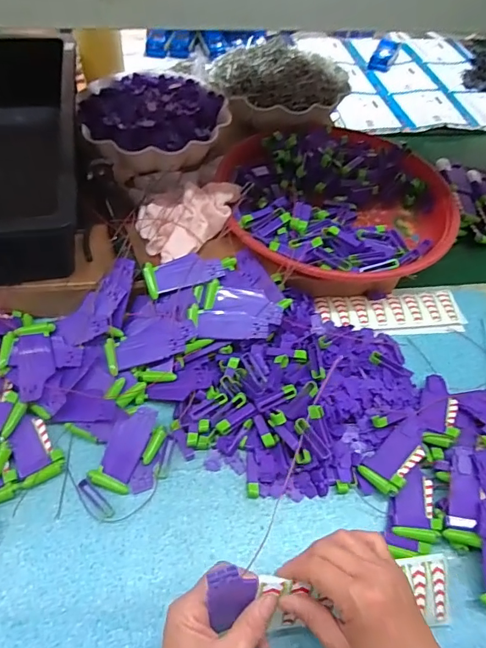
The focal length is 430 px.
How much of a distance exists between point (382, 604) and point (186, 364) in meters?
0.299

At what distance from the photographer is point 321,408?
44.3 cm

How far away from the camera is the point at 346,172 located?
24.79 inches

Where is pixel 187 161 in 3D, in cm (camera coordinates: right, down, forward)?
(-7.7, -22.0, 59.6)

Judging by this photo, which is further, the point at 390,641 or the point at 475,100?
the point at 475,100

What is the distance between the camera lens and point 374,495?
435 millimetres

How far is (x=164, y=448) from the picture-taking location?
44.0cm

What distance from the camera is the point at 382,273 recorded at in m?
0.509

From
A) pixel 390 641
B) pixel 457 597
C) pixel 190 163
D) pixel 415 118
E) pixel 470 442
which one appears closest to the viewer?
pixel 390 641

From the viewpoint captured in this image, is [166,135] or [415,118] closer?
[166,135]

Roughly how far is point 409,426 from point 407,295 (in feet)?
0.654

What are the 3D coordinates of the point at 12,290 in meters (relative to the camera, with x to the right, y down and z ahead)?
(-0.263, -0.038, 0.479)

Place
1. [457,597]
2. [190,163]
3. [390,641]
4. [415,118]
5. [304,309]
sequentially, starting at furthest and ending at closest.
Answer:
1. [415,118]
2. [190,163]
3. [304,309]
4. [457,597]
5. [390,641]

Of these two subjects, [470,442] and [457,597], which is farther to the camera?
[470,442]

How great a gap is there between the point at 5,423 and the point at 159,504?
6.95 inches

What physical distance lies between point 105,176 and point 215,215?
0.179 meters

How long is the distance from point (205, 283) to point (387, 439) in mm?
267

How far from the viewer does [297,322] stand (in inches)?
19.96

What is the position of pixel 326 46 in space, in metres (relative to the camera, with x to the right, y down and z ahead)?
(0.204, -0.685, 1.126)

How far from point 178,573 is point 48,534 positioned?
5.10 inches

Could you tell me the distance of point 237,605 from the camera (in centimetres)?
29.5

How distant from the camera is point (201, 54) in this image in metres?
1.038

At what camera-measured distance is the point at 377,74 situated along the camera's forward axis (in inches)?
41.50
